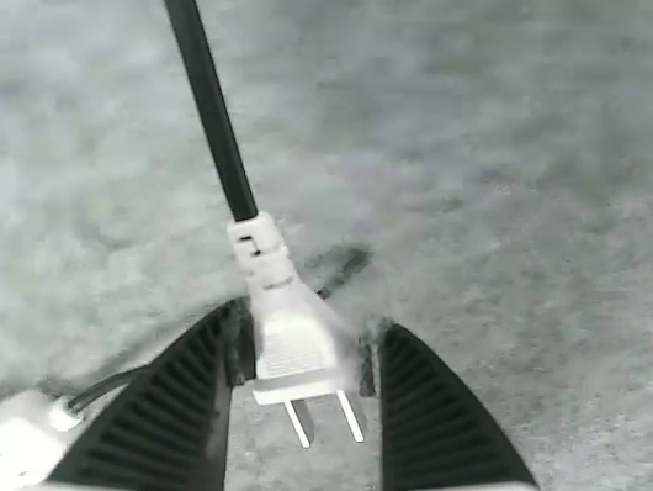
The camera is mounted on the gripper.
Operator: How far is it from the surface at (552, 168) over to the surface at (198, 169)?
Robot: Around 10.4 centimeters.
Operator: How far is it from the surface at (95, 82) over to the white two-prong plug at (290, 338)?
Robot: Around 9.4 centimeters.
Operator: How far is it from the surface at (518, 68) over to the surface at (513, 137)?
Robot: Around 1.9 centimeters.
Operator: How far is it from the surface at (180, 117) over to the surface at (412, 121)?
Robot: Around 6.6 centimeters.
